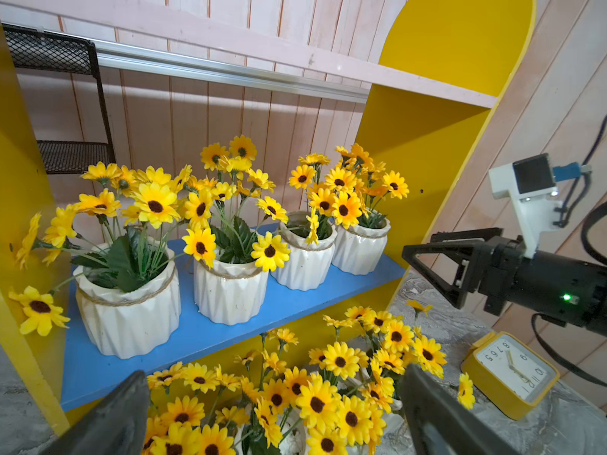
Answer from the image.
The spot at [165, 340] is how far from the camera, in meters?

0.251 m.

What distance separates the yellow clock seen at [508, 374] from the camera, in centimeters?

48.7 cm.

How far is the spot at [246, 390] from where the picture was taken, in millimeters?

248 mm.

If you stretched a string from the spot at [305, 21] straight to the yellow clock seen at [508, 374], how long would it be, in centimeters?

71.6 cm.

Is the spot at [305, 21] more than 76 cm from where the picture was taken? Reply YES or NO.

NO.

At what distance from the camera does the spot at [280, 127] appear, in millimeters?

595 mm.

